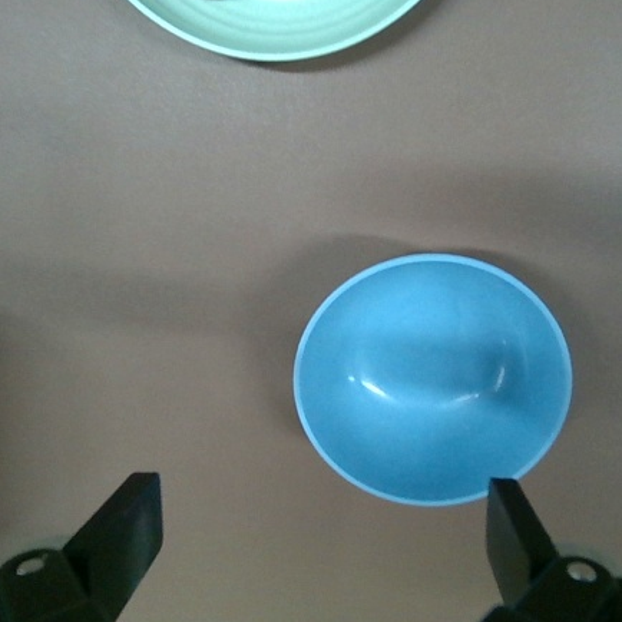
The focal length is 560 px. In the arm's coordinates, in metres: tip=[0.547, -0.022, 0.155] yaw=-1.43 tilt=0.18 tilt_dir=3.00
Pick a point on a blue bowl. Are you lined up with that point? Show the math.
Blue bowl: pixel (430, 377)
Going straight down, the gripper lands at: (354, 340)
Error right in the image ≈ 0.043 m
Error up in the image ≈ -0.026 m
Image right, in the arm's axes = (cos(yaw), sin(yaw)) = (cos(-1.43), sin(-1.43)) = (0.140, -0.990)
Image up, in the arm's axes = (-sin(yaw), cos(yaw)) = (0.990, 0.140)
Move = error right × image right + error up × image up = 0.043 × (0.140, -0.990) + (-0.026) × (0.990, 0.140) = (-0.020, -0.046) m
Target = tip + move = (0.547, -0.022) + (-0.020, -0.046) = (0.527, -0.068) m
Distance to move = √((-0.020)² + (-0.046)²) = 0.050 m
Lined up (within 0.02 m)? 0.050 ≥ 0.02, so no
